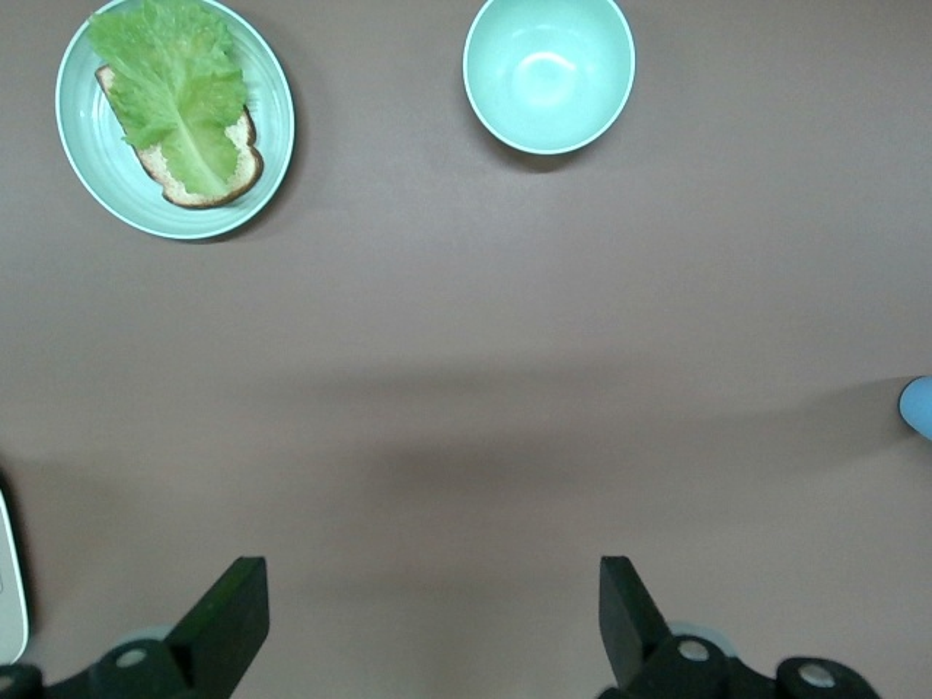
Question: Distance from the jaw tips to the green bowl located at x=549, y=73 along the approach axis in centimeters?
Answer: 34.4 centimeters

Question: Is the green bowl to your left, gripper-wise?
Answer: no

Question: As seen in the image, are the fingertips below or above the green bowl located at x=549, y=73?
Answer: below

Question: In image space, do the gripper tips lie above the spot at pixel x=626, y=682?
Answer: yes

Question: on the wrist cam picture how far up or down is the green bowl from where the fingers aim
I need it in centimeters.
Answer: 27.6 centimeters up

